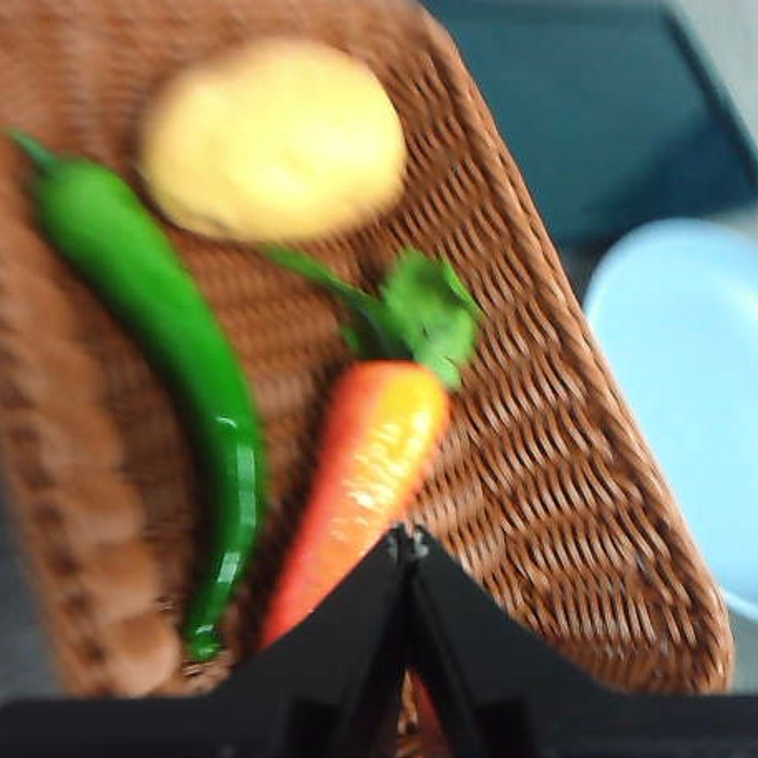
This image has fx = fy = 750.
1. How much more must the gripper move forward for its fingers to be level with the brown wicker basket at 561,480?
5.5 in.
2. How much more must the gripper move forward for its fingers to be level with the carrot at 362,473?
4.1 in.
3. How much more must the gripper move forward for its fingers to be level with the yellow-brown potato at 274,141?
5.5 in.
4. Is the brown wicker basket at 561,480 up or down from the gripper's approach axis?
Down.
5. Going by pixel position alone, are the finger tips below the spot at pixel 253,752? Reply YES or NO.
NO.
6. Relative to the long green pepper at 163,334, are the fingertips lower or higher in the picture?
Lower.
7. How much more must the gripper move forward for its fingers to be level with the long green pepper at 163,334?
4.4 in.
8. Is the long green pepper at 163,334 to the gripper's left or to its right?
Left.
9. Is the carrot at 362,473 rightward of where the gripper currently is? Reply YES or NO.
NO.
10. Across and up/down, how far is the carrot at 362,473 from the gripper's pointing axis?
Left by 0.6 in; down by 1.4 in.
